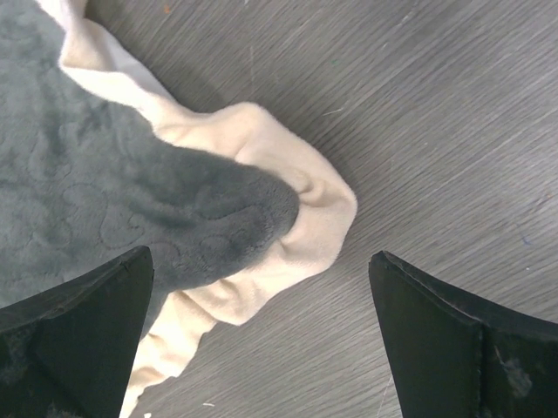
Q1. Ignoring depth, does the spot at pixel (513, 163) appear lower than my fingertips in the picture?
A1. no

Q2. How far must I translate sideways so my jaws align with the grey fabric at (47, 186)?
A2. left 15.2 centimeters

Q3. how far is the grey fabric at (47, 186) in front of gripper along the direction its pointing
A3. approximately 10.3 centimeters

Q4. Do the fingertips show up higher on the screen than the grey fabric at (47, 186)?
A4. no

